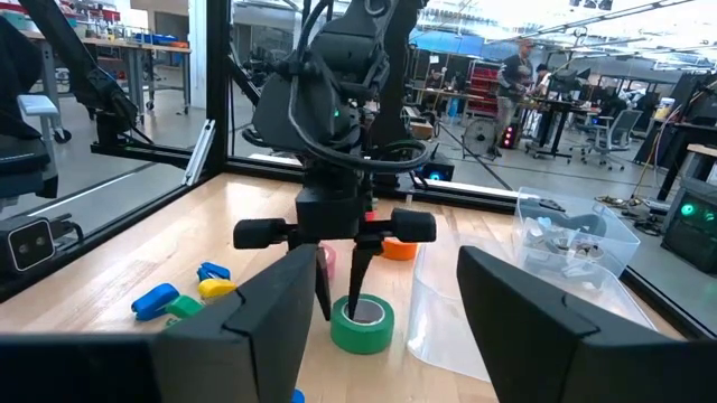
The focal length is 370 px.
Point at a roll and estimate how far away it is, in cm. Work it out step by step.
Location: (362, 335)
Edge pixels: (331, 324), (393, 324)
Size in the image = 393 − 331 = 62 px
Actual size ≈ 5.9 cm
Depth = focal length × actual size ÷ size in the image = 370 × 5.9 ÷ 62 = 35.2 cm
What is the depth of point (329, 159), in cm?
26.8
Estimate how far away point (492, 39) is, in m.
4.456
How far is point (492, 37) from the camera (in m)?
4.451
